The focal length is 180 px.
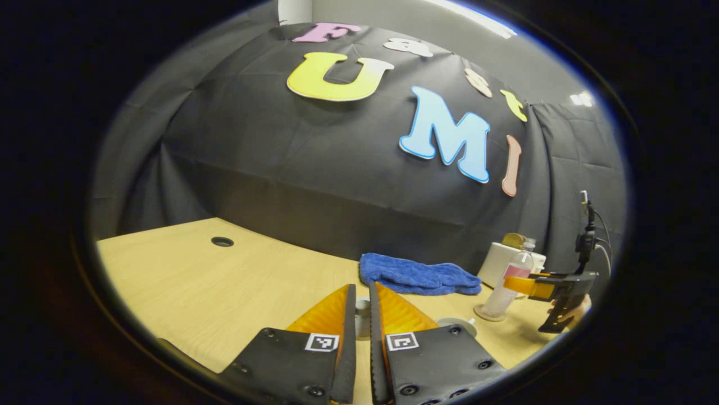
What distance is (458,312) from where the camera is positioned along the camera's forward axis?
0.911 feet

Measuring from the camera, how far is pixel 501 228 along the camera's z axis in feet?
1.826

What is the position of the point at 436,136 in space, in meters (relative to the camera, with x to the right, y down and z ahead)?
(0.258, -0.271, 0.515)

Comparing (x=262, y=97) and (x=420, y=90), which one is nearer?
(x=262, y=97)

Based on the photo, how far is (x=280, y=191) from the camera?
465 mm

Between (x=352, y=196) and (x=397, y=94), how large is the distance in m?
0.439

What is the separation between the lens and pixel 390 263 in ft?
1.574

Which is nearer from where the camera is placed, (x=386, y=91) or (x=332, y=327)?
(x=332, y=327)

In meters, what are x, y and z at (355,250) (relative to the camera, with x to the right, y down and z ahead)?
(-0.012, 0.140, 0.511)

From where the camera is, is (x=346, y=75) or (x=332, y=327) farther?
(x=346, y=75)

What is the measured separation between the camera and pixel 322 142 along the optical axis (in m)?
0.471

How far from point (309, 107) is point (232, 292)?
55.5cm

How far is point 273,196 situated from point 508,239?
2.536ft

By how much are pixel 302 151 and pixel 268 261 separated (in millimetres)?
336

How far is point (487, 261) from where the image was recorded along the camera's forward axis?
0.519m

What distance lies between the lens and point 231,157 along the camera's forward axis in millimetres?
418

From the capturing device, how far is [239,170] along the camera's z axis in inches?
16.99
